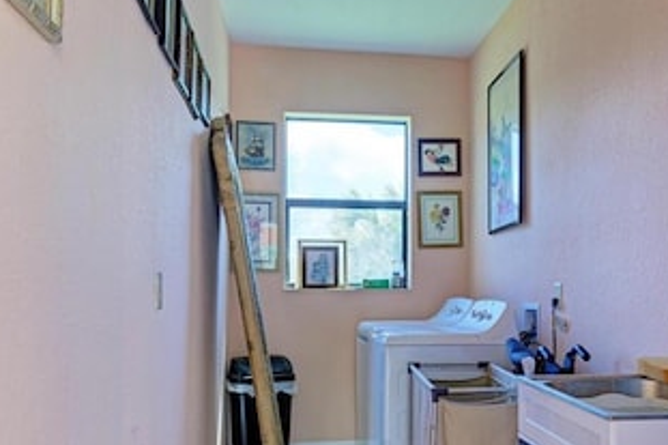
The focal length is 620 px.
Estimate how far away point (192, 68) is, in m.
2.537
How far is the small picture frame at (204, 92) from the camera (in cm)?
295.3
